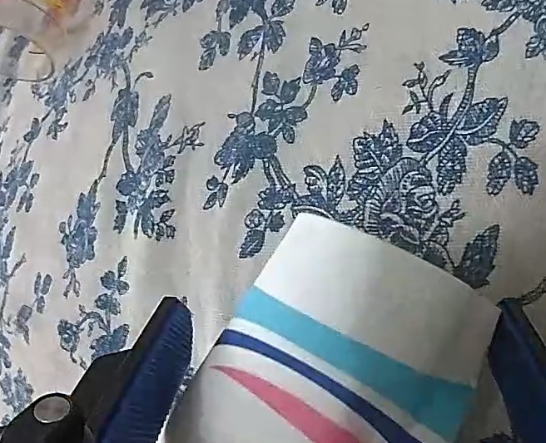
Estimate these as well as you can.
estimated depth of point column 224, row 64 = 0.197 meters.
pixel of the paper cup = column 318, row 416
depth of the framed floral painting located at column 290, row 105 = Not found.
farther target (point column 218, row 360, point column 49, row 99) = Point column 49, row 99.
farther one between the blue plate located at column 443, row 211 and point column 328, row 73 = Blue plate not visible.
